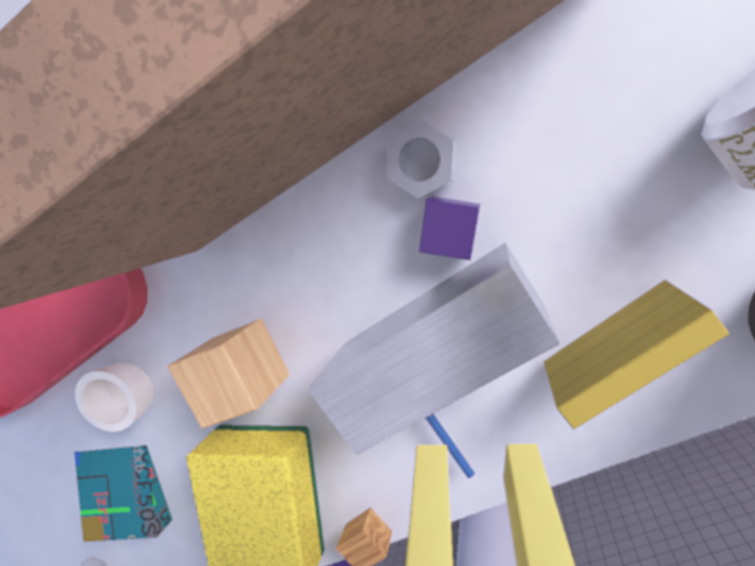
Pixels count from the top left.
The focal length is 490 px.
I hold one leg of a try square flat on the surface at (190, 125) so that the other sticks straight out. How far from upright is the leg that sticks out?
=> roughly 90°
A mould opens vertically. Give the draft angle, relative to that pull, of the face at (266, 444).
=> roughly 0°
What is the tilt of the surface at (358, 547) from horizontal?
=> roughly 0°
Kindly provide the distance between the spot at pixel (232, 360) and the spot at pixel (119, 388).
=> roughly 11.9 cm
